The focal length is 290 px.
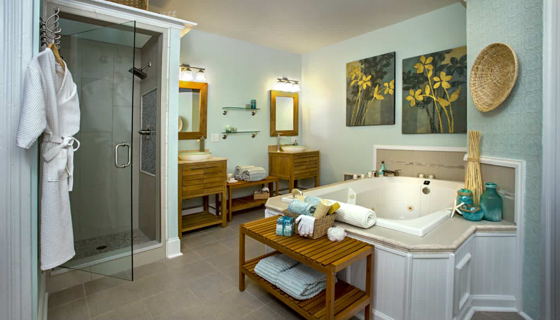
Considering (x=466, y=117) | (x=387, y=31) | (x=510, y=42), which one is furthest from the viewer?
(x=387, y=31)

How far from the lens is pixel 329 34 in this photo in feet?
13.4

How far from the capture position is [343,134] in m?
4.43

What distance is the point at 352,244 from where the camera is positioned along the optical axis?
1.69 m

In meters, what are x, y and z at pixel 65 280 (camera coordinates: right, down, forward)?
(-1.57, 0.88, 2.14)

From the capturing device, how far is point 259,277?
192 centimetres

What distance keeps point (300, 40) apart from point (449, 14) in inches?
75.4

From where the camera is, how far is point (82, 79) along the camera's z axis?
75.4 inches

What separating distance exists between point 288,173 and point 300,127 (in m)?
1.12

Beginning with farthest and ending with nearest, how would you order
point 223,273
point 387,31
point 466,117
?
point 387,31, point 466,117, point 223,273

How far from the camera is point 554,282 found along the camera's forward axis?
1646 millimetres

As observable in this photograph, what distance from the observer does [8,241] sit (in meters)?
1.36

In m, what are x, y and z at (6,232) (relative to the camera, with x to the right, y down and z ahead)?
(-1.26, 0.34, 1.35)

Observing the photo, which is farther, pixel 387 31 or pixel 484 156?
pixel 387 31

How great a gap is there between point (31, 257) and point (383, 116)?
3674 millimetres

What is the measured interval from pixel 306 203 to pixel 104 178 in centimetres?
138

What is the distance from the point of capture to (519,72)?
5.98 feet

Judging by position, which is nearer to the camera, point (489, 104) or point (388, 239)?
point (388, 239)

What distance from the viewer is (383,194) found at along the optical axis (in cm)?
335

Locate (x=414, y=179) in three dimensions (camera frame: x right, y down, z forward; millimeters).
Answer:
(1534, 219, 3344)

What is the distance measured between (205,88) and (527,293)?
3.69 meters

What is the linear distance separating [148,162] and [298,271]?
5.78ft

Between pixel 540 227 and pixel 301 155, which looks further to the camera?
pixel 301 155
